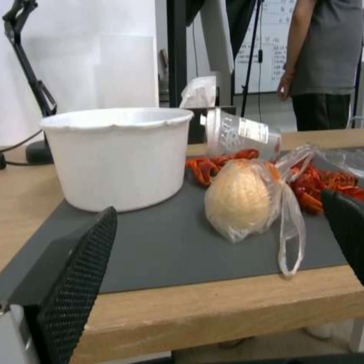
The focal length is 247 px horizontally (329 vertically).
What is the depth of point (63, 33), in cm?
71.7
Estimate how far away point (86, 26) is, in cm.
71.9
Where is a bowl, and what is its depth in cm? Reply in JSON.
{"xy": [116, 156], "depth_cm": 32.5}
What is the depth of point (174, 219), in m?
0.339
